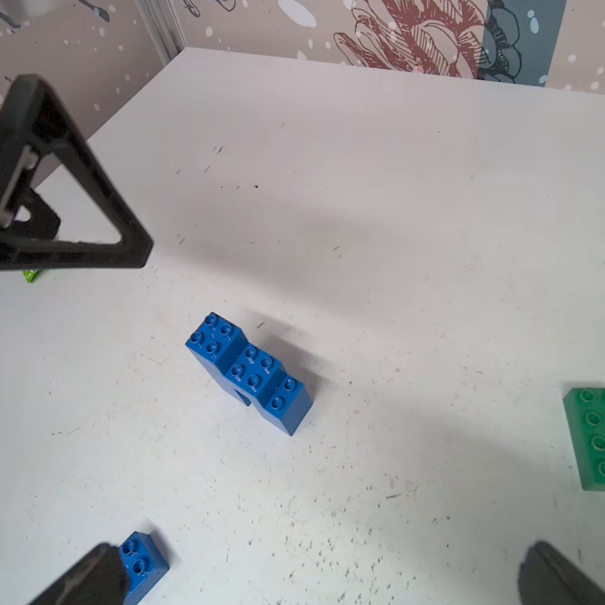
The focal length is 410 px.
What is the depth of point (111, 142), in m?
0.604
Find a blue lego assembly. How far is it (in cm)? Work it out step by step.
Position in the image: (247, 370)
Edge pixels: (233, 395), (267, 353)
Size in pixels = sqrt((267 - 233)^2 + (395 - 353)^2) = 54 px
Physical size ≈ 4.0 cm
Distance from the camera = focal length * physical size / size in pixels = 410 * 4.0 / 54 = 30.4 cm
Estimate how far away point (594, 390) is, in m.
0.291
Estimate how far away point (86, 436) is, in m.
0.363
